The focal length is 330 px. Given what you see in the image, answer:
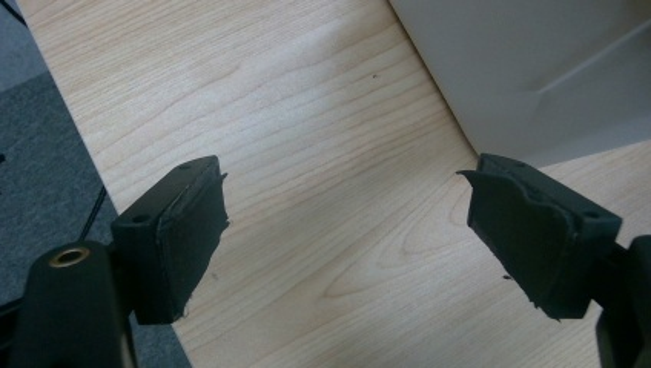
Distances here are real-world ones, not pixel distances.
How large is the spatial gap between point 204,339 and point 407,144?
146mm

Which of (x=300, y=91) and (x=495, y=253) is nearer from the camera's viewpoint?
(x=495, y=253)

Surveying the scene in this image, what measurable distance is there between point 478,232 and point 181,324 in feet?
0.47

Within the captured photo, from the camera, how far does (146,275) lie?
0.241 ft

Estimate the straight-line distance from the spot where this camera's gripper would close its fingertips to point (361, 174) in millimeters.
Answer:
76

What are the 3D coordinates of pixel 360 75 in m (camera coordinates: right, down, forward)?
(0.020, -0.062, 0.192)

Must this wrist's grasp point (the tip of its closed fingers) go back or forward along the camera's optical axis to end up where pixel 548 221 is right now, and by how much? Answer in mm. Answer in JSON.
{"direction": "back", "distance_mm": 33}

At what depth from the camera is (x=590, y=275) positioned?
0.07 metres

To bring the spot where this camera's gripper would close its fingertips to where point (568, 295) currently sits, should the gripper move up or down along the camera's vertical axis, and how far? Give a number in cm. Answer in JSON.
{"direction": "down", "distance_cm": 3.0}

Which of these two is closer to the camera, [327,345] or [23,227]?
[327,345]

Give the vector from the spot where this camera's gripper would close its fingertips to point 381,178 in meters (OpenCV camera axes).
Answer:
(0.026, 0.002, 0.075)

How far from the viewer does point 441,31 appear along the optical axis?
16.3 centimetres

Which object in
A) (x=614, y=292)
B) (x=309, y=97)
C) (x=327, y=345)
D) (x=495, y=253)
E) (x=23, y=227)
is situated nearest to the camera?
(x=614, y=292)

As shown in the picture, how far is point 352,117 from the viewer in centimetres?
18.7

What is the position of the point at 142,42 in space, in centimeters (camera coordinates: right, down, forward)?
(-10.3, -8.0, 18.6)

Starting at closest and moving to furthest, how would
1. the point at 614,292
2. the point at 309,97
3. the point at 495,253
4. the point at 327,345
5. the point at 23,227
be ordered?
the point at 614,292
the point at 495,253
the point at 327,345
the point at 309,97
the point at 23,227

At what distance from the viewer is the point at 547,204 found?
7.6 centimetres

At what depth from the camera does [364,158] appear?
7.22 inches

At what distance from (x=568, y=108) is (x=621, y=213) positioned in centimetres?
12.0

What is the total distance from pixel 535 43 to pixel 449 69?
0.06m

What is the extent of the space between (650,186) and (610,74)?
5.71 inches

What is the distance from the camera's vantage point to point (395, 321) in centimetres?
17.0

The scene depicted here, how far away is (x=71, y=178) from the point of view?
2.574 ft

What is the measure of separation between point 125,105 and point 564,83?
20.1 cm

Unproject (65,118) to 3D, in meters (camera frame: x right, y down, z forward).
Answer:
(-0.635, -0.160, 0.805)

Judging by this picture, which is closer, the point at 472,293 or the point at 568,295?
the point at 568,295

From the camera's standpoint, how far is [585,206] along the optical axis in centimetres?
7.3
